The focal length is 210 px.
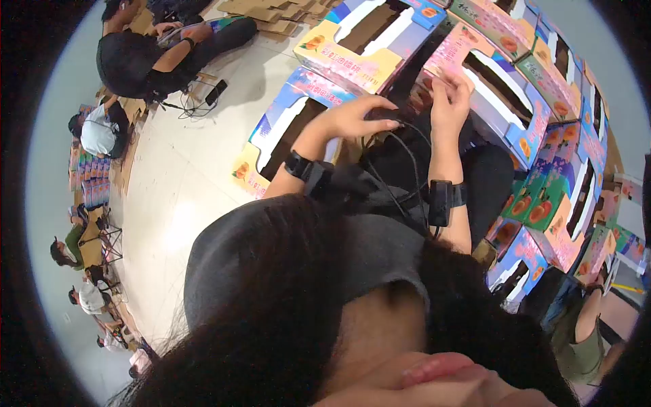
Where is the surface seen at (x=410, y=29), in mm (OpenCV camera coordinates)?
(178, -445, 379)

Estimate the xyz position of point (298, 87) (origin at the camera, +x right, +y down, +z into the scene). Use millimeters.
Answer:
(-123, -321, 513)

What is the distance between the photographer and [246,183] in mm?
562

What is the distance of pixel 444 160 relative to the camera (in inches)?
11.44

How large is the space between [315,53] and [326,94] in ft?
0.41

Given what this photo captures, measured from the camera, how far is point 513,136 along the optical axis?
0.38 metres

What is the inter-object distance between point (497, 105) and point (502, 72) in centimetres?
12.2

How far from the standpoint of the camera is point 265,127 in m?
0.55

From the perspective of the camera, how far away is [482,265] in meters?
0.43

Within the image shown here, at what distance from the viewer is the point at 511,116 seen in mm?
376

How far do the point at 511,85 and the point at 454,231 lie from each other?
1.504 feet

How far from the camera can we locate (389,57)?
39.6 centimetres

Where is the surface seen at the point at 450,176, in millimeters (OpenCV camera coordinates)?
(171, -40, 297)

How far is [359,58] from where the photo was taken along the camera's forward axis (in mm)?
406

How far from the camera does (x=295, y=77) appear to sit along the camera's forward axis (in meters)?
0.51
